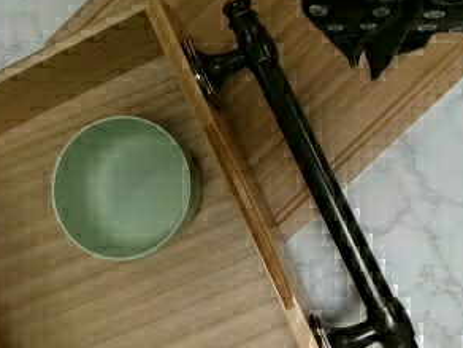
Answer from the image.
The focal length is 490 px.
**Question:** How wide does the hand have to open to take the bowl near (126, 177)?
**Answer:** approximately 11.5 cm

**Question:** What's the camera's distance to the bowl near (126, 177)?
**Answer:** approximately 43.0 cm

